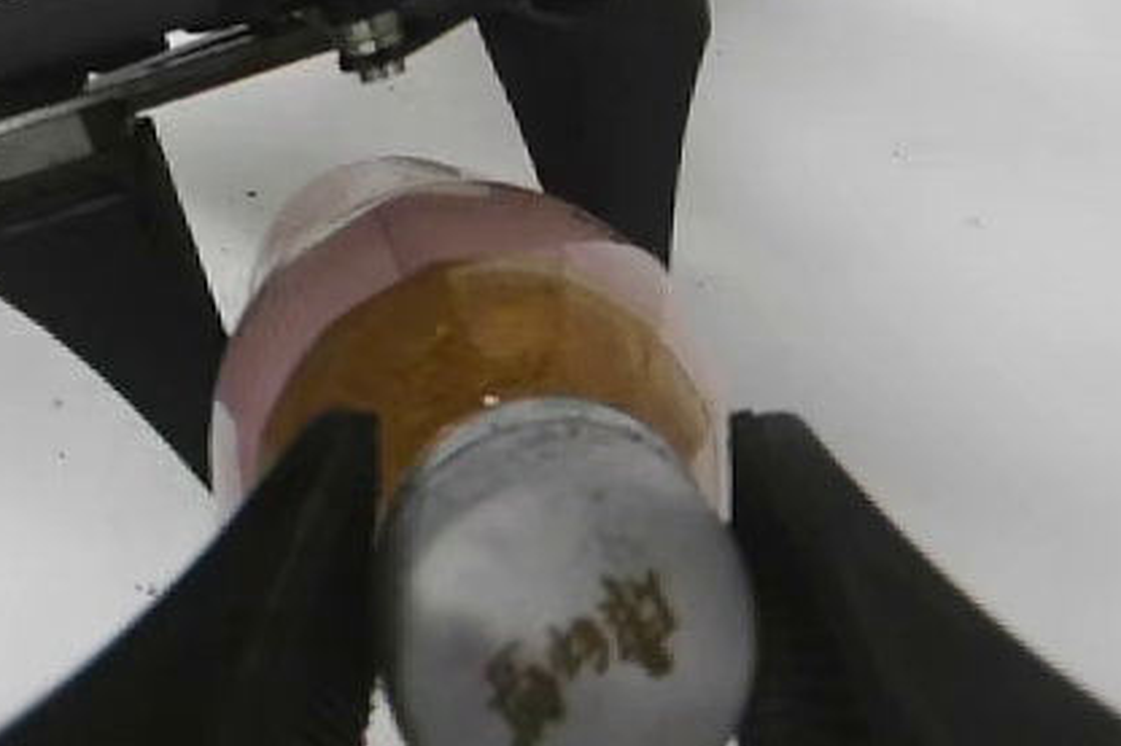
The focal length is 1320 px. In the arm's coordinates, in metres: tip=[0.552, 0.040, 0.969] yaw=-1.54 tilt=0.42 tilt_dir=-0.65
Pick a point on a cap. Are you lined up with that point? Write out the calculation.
Cap: pixel (567, 650)
Going straight down, the gripper lands at: (559, 521)
Gap right in the image ~ -0.007 m
Gap up in the image ~ -0.002 m
Image right, in the arm's axes = (cos(yaw), sin(yaw)) = (cos(-1.54), sin(-1.54)) = (0.031, -1.000)
Image up, in the arm's axes = (-sin(yaw), cos(yaw)) = (1.000, 0.031)
Move = gap right * image right + gap up * image up = -0.007 * (0.031, -1.000) + (-0.002) * (1.000, 0.031) = (-0.002, 0.007) m
Target = tip + move = (0.552, 0.040) + (-0.002, 0.007) = (0.550, 0.047) m
Length of the move = sqrt((-0.002)**2 + 0.007**2) = 0.007 m
Lined up (within 0.02 m)? 0.007 < 0.02, so yes
